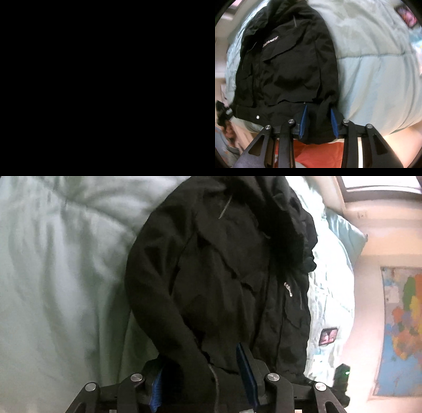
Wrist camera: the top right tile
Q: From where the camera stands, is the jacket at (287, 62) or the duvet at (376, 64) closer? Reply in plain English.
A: It's the duvet.
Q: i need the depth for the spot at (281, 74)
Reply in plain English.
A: Maybe 15.7 cm.
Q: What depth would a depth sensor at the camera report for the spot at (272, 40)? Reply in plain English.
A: About 18.6 cm.
